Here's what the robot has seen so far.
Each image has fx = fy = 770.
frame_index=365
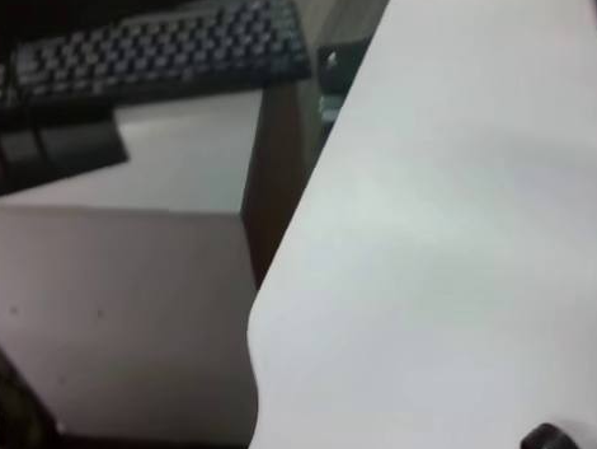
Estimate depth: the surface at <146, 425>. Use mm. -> 972 mm
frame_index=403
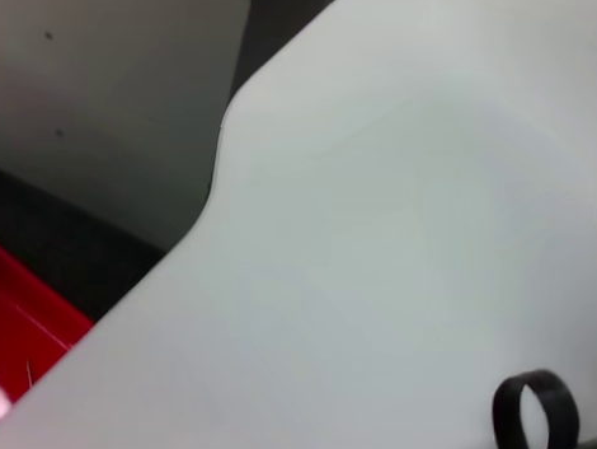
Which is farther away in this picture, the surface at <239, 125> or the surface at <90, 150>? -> The surface at <90, 150>
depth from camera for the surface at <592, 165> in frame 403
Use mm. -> 285 mm
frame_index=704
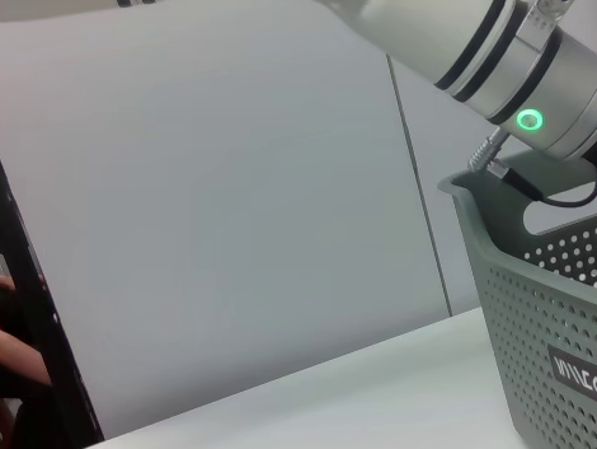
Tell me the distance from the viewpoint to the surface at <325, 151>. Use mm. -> 788 mm
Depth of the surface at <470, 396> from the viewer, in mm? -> 621 mm
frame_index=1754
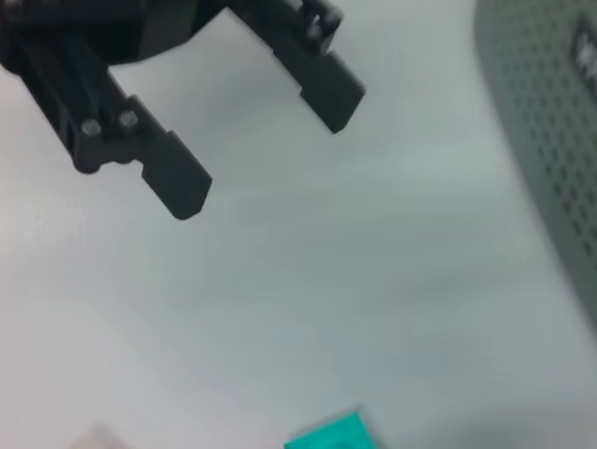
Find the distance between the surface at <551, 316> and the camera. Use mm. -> 320 mm
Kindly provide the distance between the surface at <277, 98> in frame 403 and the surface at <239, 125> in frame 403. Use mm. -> 18 mm
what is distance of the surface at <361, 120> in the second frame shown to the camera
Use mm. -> 275 mm
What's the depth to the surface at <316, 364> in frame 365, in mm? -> 334 mm
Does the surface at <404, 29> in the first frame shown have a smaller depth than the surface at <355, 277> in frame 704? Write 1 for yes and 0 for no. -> 1
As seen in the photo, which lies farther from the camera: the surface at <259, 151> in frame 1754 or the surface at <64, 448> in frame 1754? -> The surface at <259, 151> in frame 1754
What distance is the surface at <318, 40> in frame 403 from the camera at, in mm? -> 287 mm
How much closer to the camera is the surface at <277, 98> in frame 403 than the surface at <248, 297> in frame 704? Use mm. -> 527 mm
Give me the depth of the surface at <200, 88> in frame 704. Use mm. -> 759 mm
